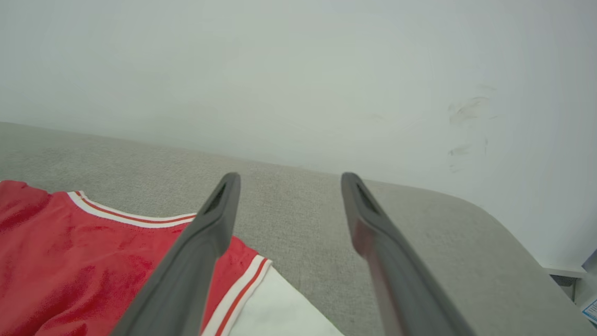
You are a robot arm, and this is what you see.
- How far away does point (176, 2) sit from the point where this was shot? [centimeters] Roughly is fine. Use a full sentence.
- In this image, the depth of point (176, 2) is roughly 47cm.
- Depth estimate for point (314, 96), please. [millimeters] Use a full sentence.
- The z-distance from the camera to point (314, 96) is 549mm.
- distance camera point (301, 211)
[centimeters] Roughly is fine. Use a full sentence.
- The camera is separated from point (301, 211) by 33cm.
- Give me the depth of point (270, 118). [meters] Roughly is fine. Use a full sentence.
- Seen from the camera, point (270, 118) lies at a depth of 0.57m.
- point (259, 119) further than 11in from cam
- Yes
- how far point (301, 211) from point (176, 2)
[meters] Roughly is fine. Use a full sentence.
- Point (301, 211) and point (176, 2) sit about 0.47m from each other.
